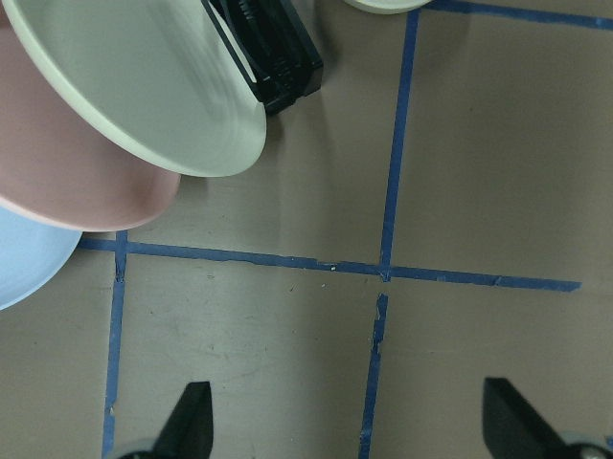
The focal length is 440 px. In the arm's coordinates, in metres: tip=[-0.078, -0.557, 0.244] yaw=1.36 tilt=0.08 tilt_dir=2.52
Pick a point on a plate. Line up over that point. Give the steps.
Plate: pixel (146, 69)
Spot straight below the gripper: (315, 282)
Error right in the picture ≈ -0.116 m
Error up in the picture ≈ 0.165 m
Picture right, in the arm's axes = (cos(yaw), sin(yaw)) = (cos(1.36), sin(1.36)) = (0.209, 0.978)
Picture up, in the arm's axes = (-sin(yaw), cos(yaw)) = (-0.978, 0.209)
Move = error right · picture right + error up · picture up = -0.116 · (0.209, 0.978) + 0.165 · (-0.978, 0.209) = (-0.186, -0.079) m
Goal = tip + move = (-0.078, -0.557) + (-0.186, -0.079) = (-0.264, -0.636) m
Distance to move = √((-0.186)² + (-0.079)²) = 0.202 m
Lined up before the move (within 0.02 m)? 0.202 ≥ 0.02, so no
